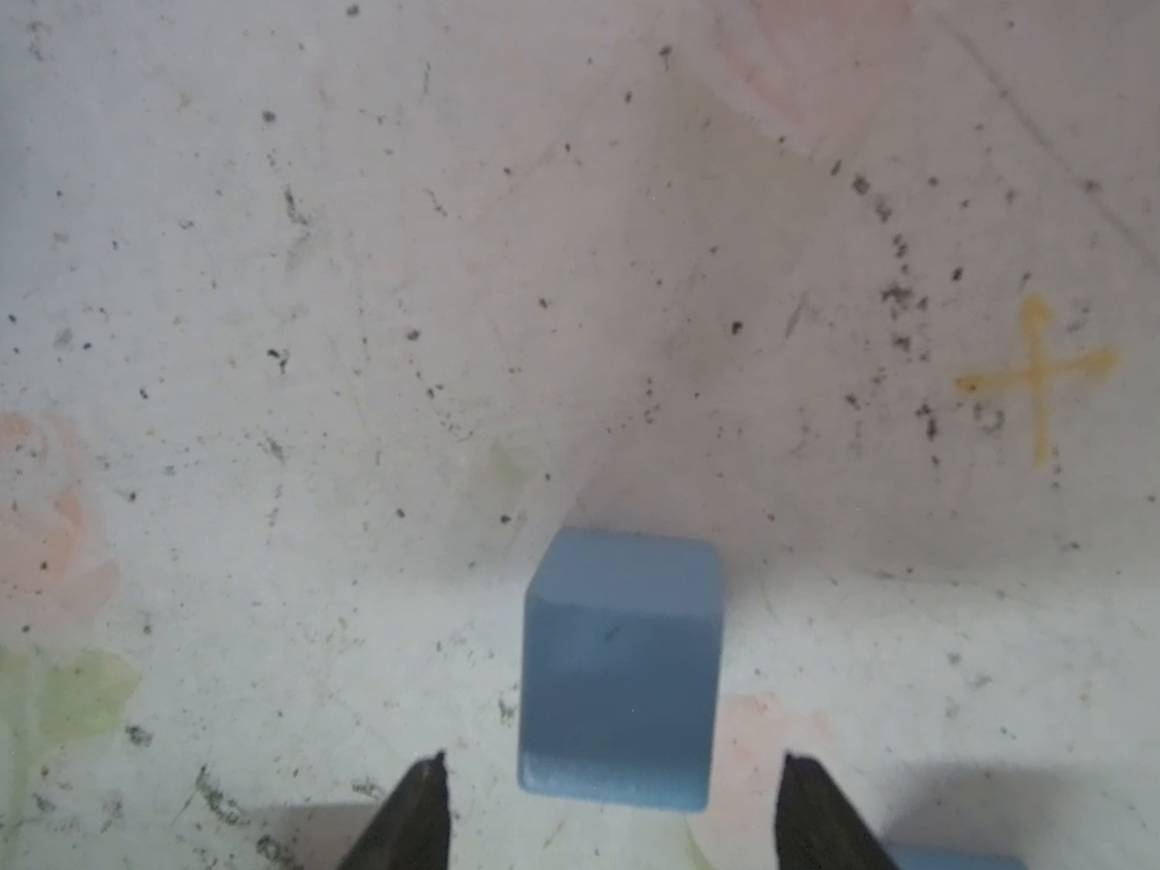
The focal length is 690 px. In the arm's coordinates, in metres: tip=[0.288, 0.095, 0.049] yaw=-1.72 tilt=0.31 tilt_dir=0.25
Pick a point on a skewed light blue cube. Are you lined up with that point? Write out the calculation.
Skewed light blue cube: pixel (622, 610)
Spot straight below the gripper: (616, 740)
Error right in the picture ≈ 0.001 m
Error up in the picture ≈ 0.020 m
Picture right, in the arm's axes = (cos(yaw), sin(yaw)) = (cos(-1.72), sin(-1.72)) = (-0.149, -0.989)
Picture up, in the arm's axes = (-sin(yaw), cos(yaw)) = (0.989, -0.149)
Move = error right * picture right + error up * picture up = 0.001 * (-0.149, -0.989) + 0.020 * (0.989, -0.149) = (0.020, -0.004) m
New position = tip + move = (0.288, 0.095) + (0.020, -0.004) = (0.308, 0.091) m
Distance to move = sqrt(0.020^2 + (-0.004)^2) = 0.02040 m
Lined up (within 0.02 m)? 0.02040 >= 0.02, so no
